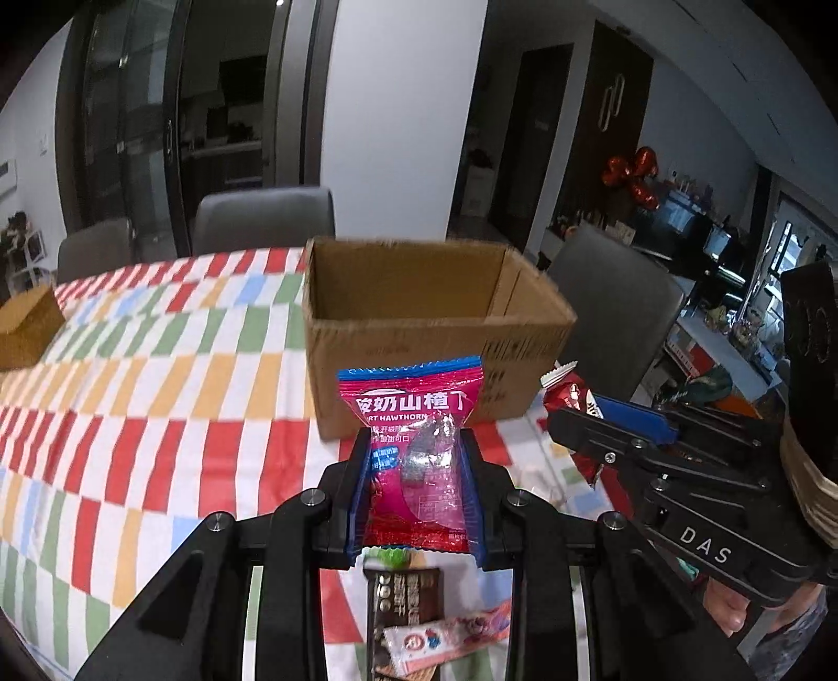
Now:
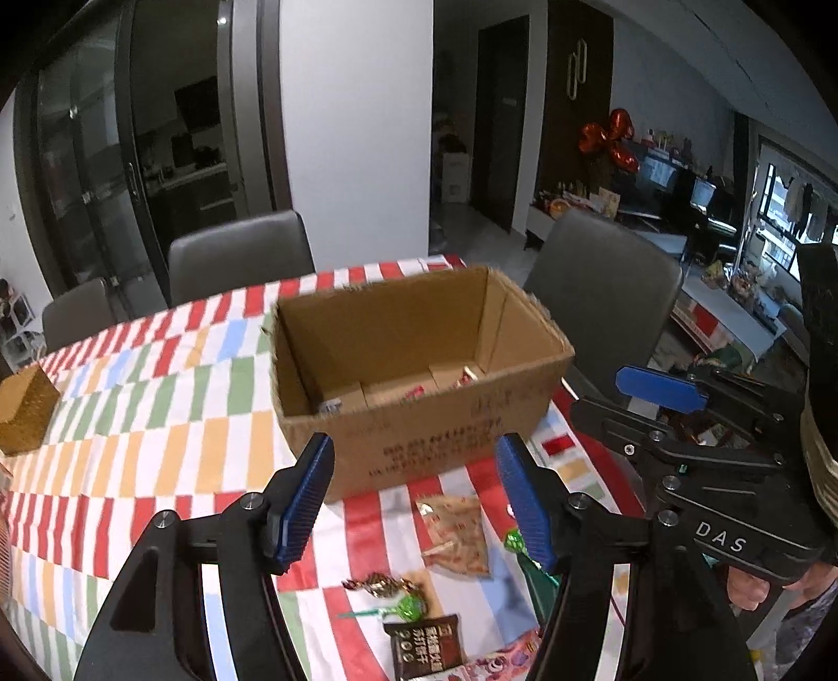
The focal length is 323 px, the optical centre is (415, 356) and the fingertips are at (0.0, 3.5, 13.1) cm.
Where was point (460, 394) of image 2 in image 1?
[473, 331]
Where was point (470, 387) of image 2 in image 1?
[482, 326]
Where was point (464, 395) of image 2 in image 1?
[476, 333]
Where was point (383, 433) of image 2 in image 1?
[399, 356]
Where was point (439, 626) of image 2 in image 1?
[421, 575]
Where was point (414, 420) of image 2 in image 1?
[429, 348]
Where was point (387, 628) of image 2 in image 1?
[366, 572]
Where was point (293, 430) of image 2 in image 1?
[318, 336]
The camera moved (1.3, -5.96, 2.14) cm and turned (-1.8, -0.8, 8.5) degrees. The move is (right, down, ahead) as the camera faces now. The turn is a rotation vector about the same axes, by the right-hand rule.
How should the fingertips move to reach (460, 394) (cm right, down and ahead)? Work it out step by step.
Same point in image 1: (473, 331)
Lens distortion: small
With the camera's turn undone = (473, 331) rotated by (1.8, 0.8, -8.5) degrees = (473, 312)
Parallax in y = 312 - 394 = -82 px
Pixels from centre = 312 - 356 = -44 px
Depth = (focal length × move down - pixels from centre × move ahead) / parallax = (323 × (-5.96) - (-44) × 2.14) / (-82) = (-1925.08 - (-94.16)) / (-82) = -1830.92 / (-82) = 22.3 cm
Right of the camera = (x - centre x) × depth / focal length = (460 - 415) × 22.3 / 323 = 3.1 cm
Down from the camera = (y - centre y) × depth / focal length = (394 - 356) × 22.3 / 323 = 2.6 cm
From the fingertips = (right, down, depth) - fingertips = (3.1, 2.6, 22.3) - (0.0, 3.5, 13.1) = (3.1, -0.9, 9.2) cm
Between the fingers? no
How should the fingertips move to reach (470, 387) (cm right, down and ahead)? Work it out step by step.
Same point in image 1: (482, 326)
Lens distortion: small
With the camera's turn undone = (482, 326) rotated by (1.8, 0.8, -8.5) degrees = (481, 306)
Parallax in y = 306 - 387 = -81 px
Pixels from centre = 306 - 356 = -50 px
Depth = (focal length × move down - pixels from centre × move ahead) / parallax = (323 × (-5.96) - (-50) × 2.14) / (-81) = (-1925.08 - (-107)) / (-81) = -1818.08 / (-81) = 22.4 cm
Right of the camera = (x - centre x) × depth / focal length = (470 - 415) × 22.4 / 323 = 3.8 cm
Down from the camera = (y - centre y) × depth / focal length = (387 - 356) × 22.4 / 323 = 2.1 cm
From the fingertips = (right, down, depth) - fingertips = (3.8, 2.1, 22.4) - (0.0, 3.5, 13.1) = (3.8, -1.4, 9.3) cm
Between the fingers? no
